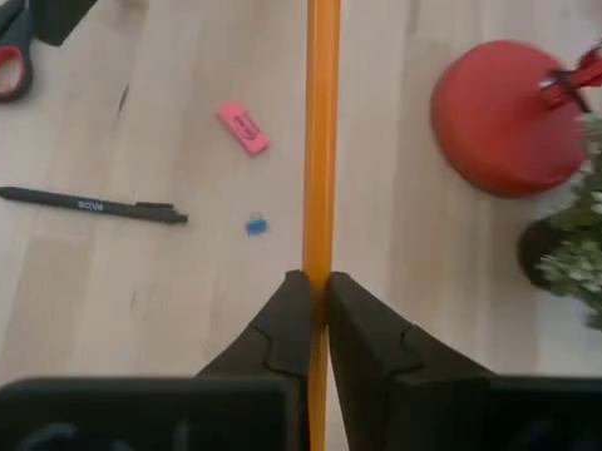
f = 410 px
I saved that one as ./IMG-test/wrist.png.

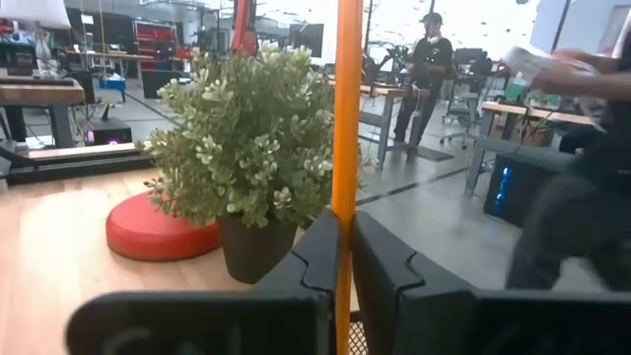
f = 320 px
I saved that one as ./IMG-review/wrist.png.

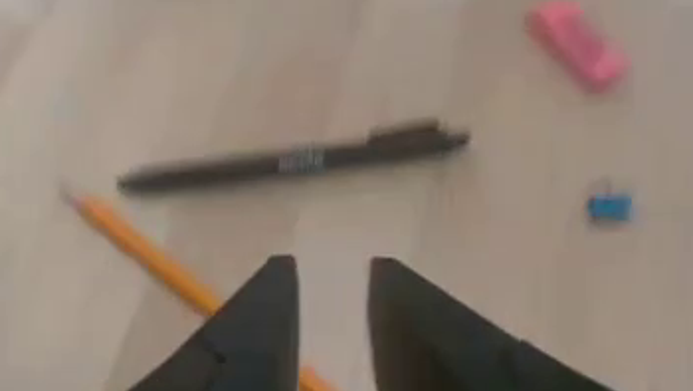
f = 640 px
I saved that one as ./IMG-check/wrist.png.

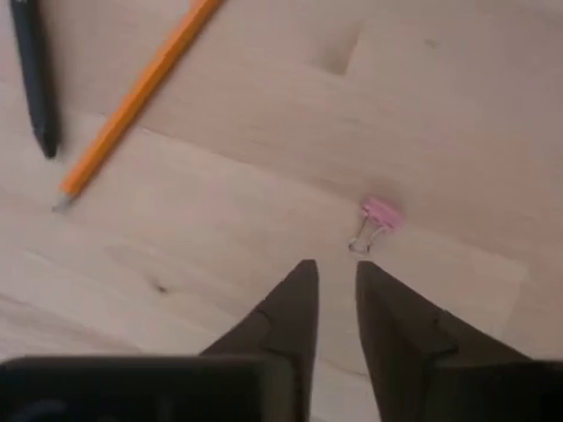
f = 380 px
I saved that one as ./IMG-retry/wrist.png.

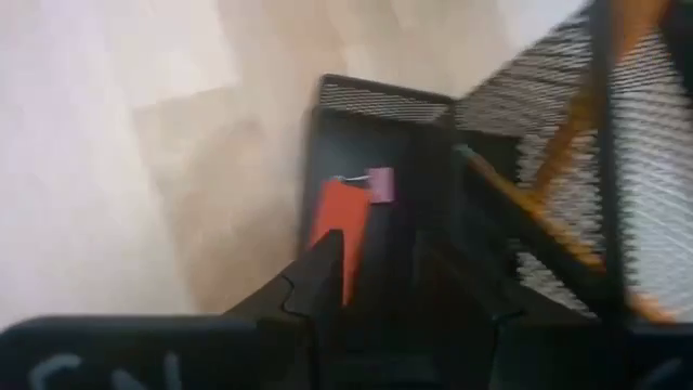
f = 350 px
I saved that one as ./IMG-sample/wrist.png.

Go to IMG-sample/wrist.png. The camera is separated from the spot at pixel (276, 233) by 14.6 centimetres.
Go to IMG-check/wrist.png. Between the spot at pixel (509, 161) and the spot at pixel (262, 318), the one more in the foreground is the spot at pixel (262, 318).
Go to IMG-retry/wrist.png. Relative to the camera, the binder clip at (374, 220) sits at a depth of 15.5 centimetres.
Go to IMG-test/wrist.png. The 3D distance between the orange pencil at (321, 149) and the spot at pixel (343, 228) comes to 24.7 centimetres.
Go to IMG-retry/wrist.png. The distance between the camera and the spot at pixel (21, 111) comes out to 18.1 centimetres.
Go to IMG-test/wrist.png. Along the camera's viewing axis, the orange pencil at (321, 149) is 9.3 centimetres out.
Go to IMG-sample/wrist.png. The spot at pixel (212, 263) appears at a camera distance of 14.0 centimetres.
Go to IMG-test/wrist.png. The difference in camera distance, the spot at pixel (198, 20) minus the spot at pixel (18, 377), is 7.6 centimetres.
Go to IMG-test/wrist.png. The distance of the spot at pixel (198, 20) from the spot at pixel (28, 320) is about 27.1 centimetres.
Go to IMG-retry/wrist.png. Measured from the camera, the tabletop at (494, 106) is 14.3 centimetres away.
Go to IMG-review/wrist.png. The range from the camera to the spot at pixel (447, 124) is 405.9 centimetres.
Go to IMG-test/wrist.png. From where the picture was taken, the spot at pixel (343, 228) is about 33.8 centimetres away.
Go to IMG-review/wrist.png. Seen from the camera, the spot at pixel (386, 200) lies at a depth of 246.4 centimetres.
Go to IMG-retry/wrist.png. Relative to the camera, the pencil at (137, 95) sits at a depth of 16.5 centimetres.
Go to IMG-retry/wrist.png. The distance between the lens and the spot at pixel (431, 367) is 6.0 centimetres.
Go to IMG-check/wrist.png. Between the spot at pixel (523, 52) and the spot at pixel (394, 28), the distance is 6.0 centimetres.
